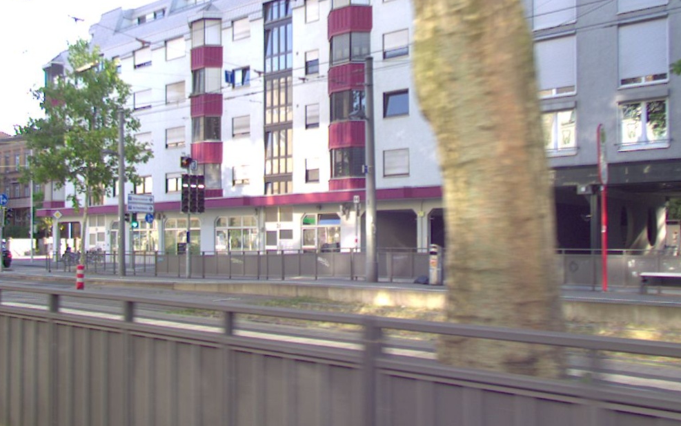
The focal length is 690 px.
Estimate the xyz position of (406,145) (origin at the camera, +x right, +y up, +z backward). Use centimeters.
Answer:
(304, 308, -3250)

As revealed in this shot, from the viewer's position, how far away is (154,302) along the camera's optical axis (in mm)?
18249

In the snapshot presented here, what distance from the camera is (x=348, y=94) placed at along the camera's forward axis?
3376 centimetres

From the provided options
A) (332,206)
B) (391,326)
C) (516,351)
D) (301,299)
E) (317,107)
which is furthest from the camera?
(317,107)

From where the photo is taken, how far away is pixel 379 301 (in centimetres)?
1582

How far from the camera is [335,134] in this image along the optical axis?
34.1m

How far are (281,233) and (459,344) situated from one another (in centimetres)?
2686

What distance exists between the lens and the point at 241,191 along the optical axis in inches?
1536

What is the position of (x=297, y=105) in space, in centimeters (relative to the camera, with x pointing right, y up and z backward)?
(-238, 558, -3672)

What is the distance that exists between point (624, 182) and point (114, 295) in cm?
1899

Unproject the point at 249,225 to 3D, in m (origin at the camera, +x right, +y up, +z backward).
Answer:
(-5.21, -0.70, -38.75)

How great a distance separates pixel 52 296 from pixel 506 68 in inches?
750

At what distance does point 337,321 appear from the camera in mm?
13916

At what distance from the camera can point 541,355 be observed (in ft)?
31.1

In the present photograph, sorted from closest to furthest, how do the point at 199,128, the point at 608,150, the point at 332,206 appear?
the point at 608,150
the point at 332,206
the point at 199,128

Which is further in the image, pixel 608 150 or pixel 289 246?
pixel 289 246

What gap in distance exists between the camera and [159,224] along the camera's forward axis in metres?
43.4

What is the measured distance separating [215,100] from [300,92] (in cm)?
634

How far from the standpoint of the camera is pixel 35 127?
28.4 m

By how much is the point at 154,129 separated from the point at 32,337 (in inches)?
1442

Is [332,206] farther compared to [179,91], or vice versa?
[179,91]

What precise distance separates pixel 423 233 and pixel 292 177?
28.0 ft

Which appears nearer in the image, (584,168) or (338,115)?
(584,168)
